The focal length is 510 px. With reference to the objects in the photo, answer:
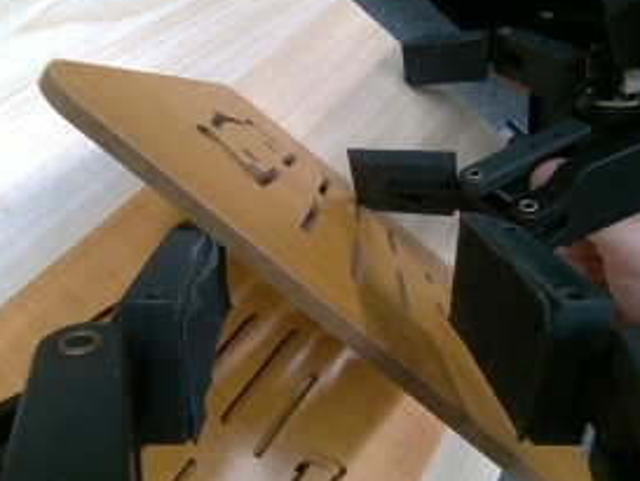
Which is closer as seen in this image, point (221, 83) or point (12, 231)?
point (12, 231)

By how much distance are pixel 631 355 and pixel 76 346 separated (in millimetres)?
73

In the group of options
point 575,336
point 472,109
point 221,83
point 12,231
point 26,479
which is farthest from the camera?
point 472,109

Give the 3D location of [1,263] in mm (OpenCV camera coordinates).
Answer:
(-106, 8, 165)

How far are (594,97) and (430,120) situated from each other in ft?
0.322

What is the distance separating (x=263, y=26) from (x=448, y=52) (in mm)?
92

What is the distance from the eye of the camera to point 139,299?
0.072 m

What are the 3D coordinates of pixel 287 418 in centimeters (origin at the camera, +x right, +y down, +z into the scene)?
(-1.2, 6.2, 18.0)

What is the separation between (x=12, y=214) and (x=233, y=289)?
0.081 meters

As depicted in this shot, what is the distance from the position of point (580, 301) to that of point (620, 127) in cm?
12.4

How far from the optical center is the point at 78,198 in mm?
182

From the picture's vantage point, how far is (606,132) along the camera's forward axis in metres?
0.170

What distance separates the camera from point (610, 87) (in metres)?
0.177

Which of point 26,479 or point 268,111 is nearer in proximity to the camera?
point 26,479

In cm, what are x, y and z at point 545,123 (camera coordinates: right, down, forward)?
(9.8, -5.1, 22.4)

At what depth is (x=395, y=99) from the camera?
261 mm

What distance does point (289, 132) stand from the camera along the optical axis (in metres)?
0.228

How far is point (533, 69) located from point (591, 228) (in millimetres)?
88

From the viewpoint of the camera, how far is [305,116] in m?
0.235

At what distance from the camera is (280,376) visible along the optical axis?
184 millimetres

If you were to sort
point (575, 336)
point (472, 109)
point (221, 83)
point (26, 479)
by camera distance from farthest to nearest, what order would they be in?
point (472, 109), point (221, 83), point (575, 336), point (26, 479)

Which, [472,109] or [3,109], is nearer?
[3,109]

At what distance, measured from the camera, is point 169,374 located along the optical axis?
0.239 feet
